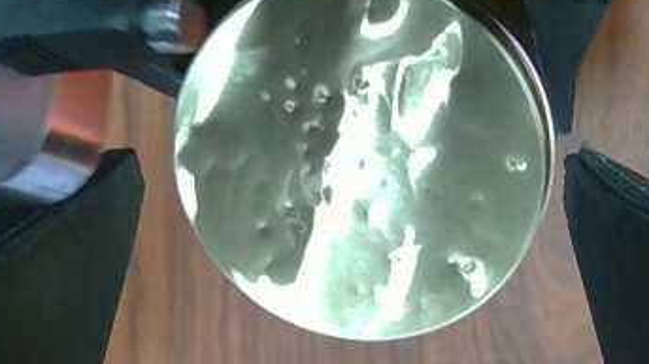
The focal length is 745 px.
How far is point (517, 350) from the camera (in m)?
0.245
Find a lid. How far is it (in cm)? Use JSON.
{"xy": [368, 149], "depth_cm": 15.5}
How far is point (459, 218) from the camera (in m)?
0.154
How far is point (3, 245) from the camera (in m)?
0.092
